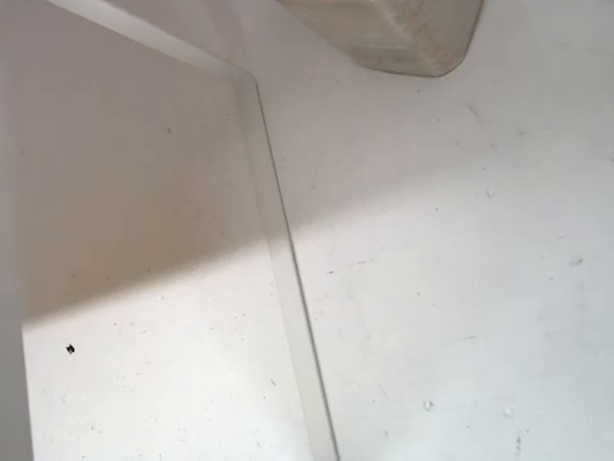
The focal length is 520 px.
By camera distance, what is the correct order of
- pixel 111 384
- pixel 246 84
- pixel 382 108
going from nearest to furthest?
pixel 382 108 < pixel 246 84 < pixel 111 384

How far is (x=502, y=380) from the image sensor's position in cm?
22.0

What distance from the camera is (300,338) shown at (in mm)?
257

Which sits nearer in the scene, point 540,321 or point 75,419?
point 540,321

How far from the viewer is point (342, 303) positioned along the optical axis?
24.9 centimetres

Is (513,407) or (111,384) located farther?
(111,384)

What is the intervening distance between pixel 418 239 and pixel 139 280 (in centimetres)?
16.2

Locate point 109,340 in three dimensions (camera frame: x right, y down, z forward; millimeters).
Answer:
(-124, 64, 312)

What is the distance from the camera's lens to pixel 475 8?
0.720ft

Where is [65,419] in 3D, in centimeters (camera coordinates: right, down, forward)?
(-15.9, 11.6, 32.6)

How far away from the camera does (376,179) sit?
245 millimetres

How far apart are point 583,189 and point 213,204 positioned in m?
0.163

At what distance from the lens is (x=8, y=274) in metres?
0.119

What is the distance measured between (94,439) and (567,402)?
0.827ft

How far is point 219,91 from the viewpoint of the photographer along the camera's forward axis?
0.284 metres

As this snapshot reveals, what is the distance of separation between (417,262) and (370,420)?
0.067m

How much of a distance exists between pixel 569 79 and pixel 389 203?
0.250 feet

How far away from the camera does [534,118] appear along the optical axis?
22.0 cm

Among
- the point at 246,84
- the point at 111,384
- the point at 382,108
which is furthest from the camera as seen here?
the point at 111,384

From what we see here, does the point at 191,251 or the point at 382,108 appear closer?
the point at 382,108

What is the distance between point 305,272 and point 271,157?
0.057 metres

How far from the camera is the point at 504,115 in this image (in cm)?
22.4

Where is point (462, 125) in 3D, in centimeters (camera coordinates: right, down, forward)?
(6.0, -4.1, 23.1)
